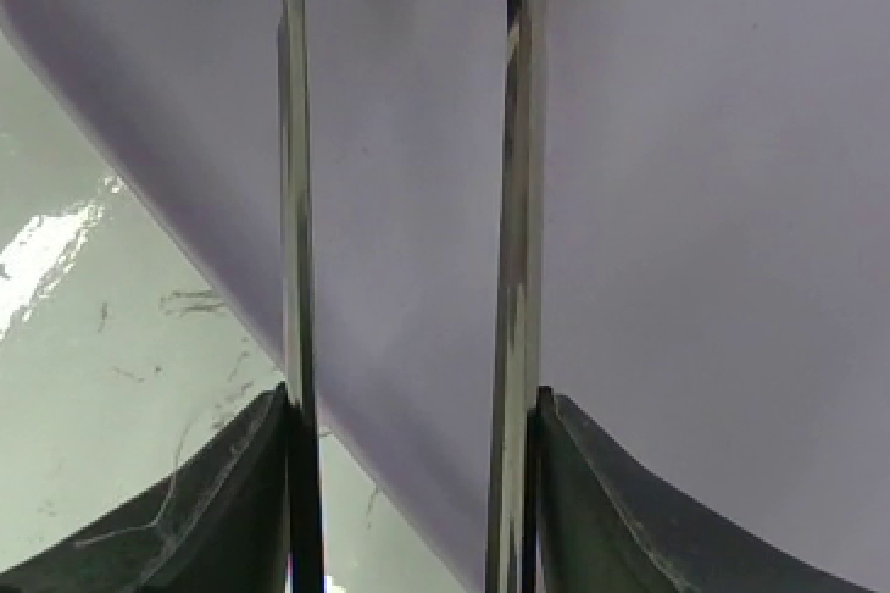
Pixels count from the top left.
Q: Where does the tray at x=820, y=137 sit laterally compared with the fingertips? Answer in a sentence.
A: The lateral move that lines the hand up with the tray at x=820, y=137 is 3.6 in to the right.
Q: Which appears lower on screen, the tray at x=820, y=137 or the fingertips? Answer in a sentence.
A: In the photo, the fingertips appear lower than the tray at x=820, y=137.
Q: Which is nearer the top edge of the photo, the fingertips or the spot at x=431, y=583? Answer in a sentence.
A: The fingertips are nearer the top of the photo than the spot at x=431, y=583.
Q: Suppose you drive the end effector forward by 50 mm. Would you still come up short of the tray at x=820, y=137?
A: Yes.
